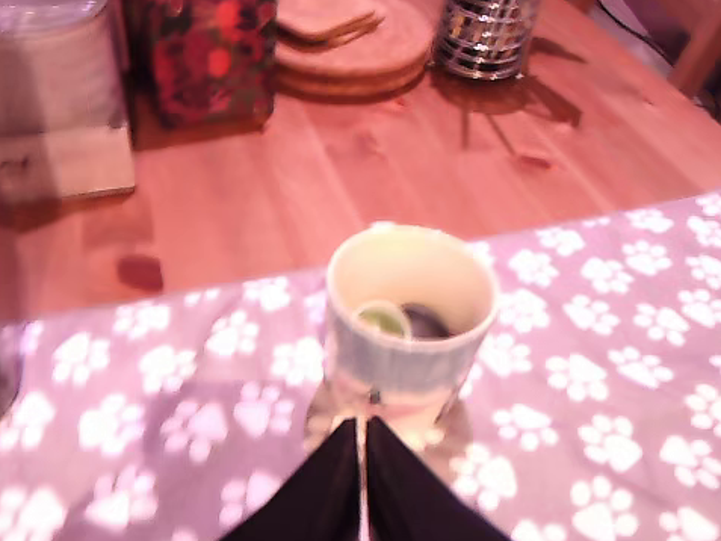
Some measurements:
Prompt: How far off is the spot at pixel 251,112 from whoever took this picture in inches?
Response: 22 in

Prompt: How far off is the spot at pixel 352,508 from whoever took this picture in inches?
Response: 4 in

Prompt: How far off is the spot at pixel 173,76 from whoever took this picture in inches?
Response: 20 in

Prompt: How far off is the spot at pixel 339,108 from whoever took this picture in inches?
Response: 23 in

Prompt: How far off is the spot at pixel 670,522 from whoever took this picture in inches?
Response: 13 in

Prompt: How far off is the spot at pixel 374,165 from whoever took this picture in inches?
Response: 21 in

